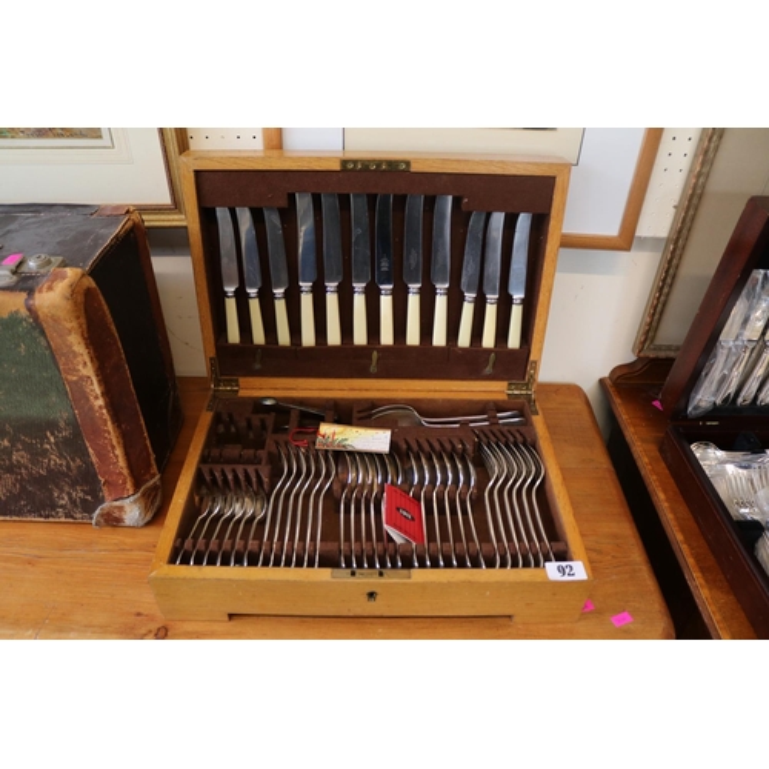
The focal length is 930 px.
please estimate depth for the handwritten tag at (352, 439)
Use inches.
Approximately 43.8 inches.

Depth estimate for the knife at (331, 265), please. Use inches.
Approximately 44.3 inches.

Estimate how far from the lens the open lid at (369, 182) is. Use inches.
Approximately 41.9 inches.

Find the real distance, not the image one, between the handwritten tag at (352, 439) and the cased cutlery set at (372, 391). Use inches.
Approximately 4.0 inches.

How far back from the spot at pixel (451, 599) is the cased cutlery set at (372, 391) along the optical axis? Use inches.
Approximately 8.2 inches.

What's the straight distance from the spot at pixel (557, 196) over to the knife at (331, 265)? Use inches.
Approximately 11.0 inches.

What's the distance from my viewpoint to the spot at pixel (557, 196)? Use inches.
Approximately 42.1 inches.

